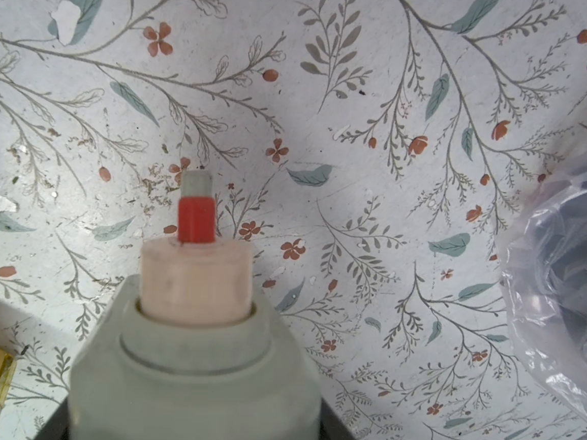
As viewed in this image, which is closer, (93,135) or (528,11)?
(93,135)

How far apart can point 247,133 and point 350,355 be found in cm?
20.7

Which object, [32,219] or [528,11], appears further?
[528,11]

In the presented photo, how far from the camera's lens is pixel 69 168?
153 millimetres

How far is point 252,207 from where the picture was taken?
0.676 ft

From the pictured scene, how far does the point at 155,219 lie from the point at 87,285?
0.060 m

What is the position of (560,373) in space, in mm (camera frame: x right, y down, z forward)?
(179, 101, 301)

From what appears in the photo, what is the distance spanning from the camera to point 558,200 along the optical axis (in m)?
0.250

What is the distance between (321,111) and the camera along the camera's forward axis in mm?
194

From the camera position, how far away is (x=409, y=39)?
0.194 meters

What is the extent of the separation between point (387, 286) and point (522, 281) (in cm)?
9.2

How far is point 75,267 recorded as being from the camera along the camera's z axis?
0.178 meters

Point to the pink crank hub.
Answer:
(195, 282)

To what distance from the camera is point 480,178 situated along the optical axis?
0.258m

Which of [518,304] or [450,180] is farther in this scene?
[518,304]

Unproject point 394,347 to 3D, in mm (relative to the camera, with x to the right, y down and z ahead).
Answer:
(79, 100, 321)

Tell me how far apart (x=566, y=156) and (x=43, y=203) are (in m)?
0.324

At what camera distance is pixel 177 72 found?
0.155 m
